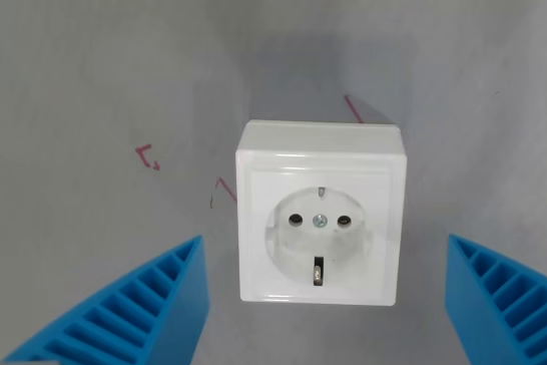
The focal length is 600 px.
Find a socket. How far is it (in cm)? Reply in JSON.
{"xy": [322, 186], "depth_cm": 21.0}
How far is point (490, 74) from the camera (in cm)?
24.4
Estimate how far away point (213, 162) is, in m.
0.26
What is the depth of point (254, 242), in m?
0.22
